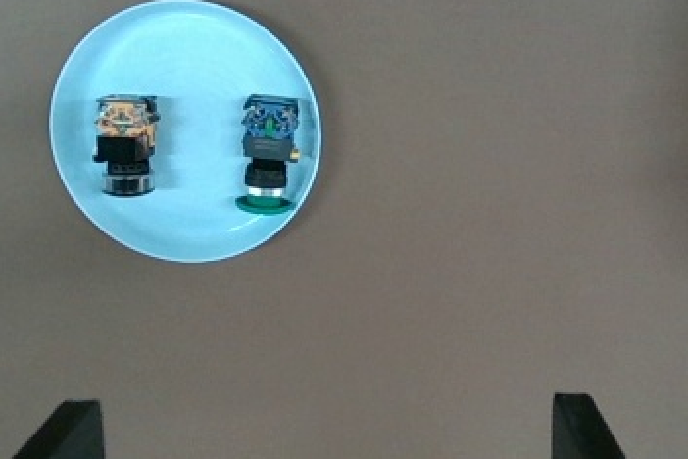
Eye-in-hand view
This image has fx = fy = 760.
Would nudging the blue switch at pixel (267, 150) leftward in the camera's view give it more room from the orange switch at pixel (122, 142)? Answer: no
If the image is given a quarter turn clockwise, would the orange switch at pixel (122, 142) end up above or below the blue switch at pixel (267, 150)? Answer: above
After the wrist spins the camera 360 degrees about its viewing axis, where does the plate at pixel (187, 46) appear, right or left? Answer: left
